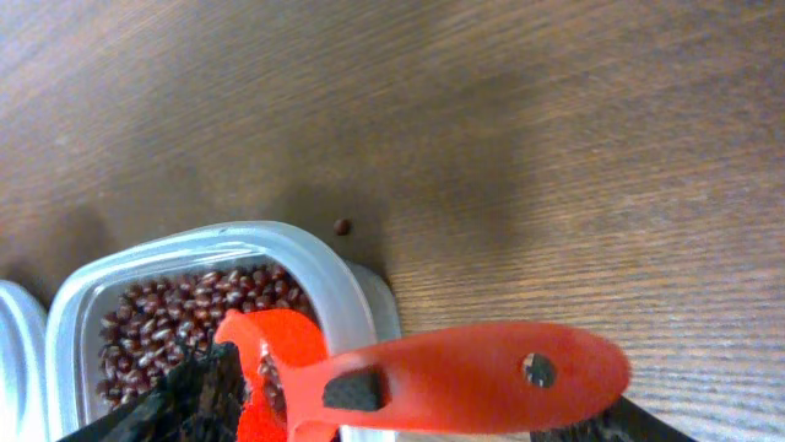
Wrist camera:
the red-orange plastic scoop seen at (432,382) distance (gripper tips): 2.2 centimetres
